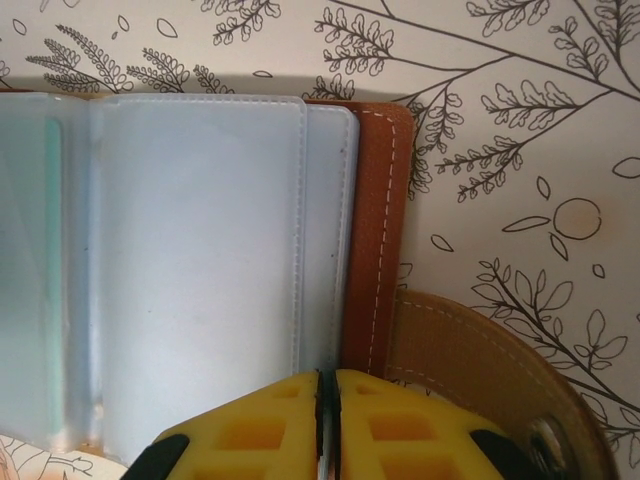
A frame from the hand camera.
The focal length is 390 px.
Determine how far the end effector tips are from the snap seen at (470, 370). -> Approx. 1.3 inches.
